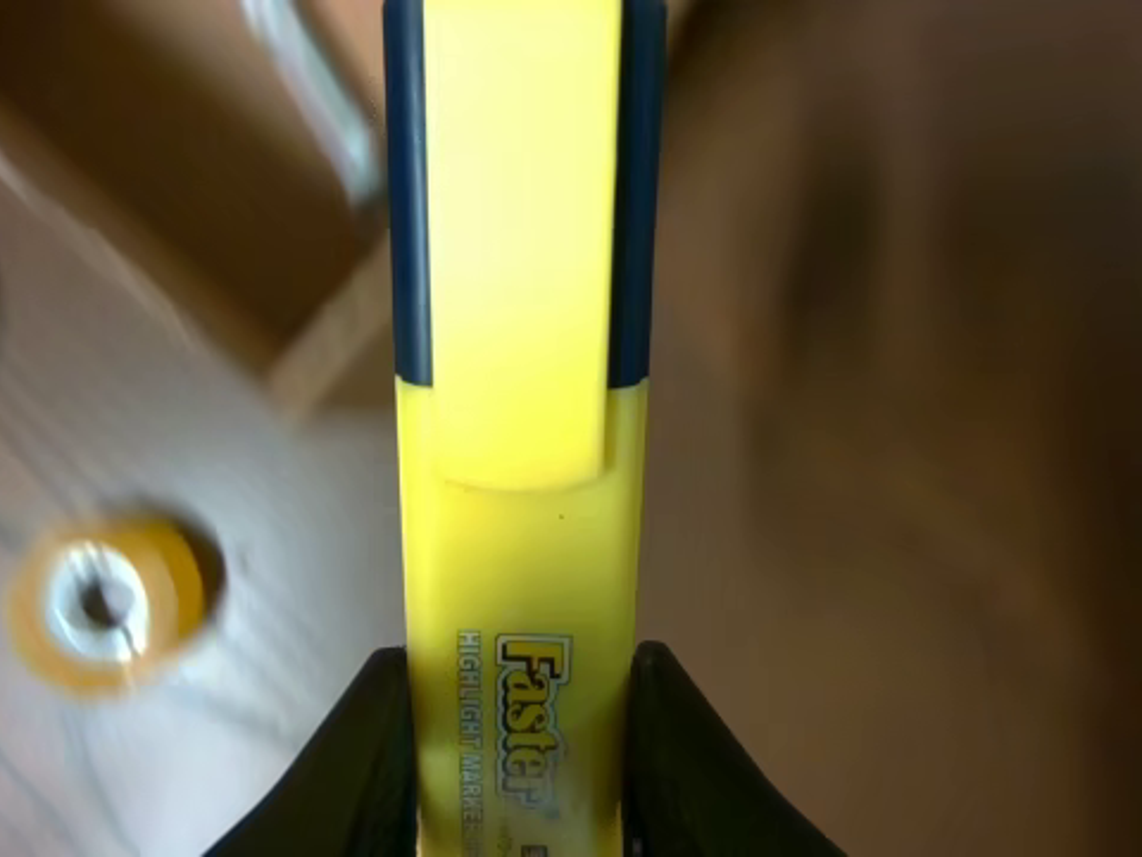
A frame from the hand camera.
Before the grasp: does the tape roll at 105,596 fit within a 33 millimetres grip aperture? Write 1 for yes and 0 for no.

0

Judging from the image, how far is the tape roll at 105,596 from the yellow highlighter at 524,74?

About 252 millimetres

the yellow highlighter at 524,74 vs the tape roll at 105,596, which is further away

The tape roll

